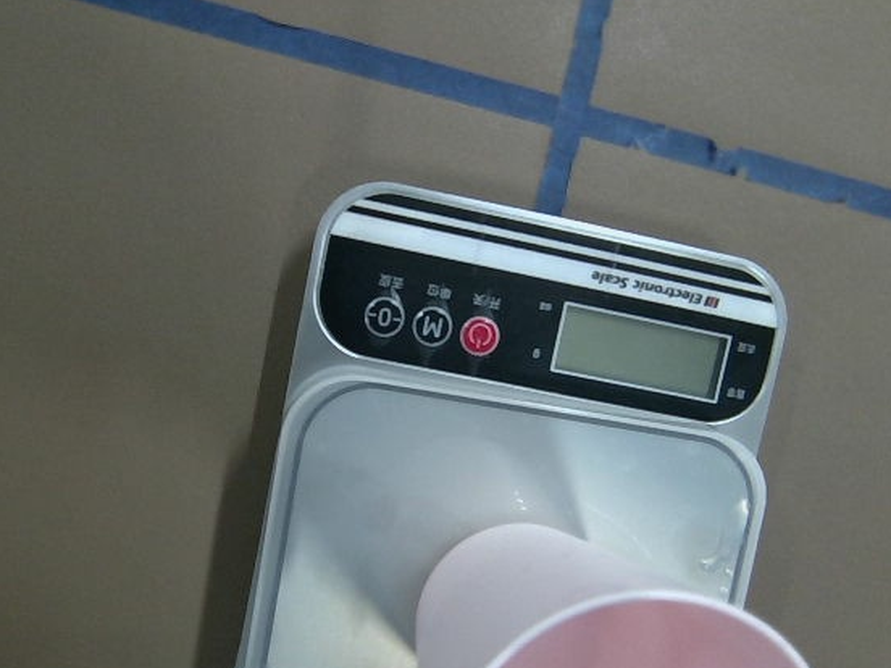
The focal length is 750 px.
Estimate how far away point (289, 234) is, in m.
0.235
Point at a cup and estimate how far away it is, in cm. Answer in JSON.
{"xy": [565, 657], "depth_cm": 20.9}
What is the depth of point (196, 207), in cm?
23.1
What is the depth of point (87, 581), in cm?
24.0
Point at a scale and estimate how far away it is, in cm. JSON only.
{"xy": [504, 365], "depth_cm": 22.7}
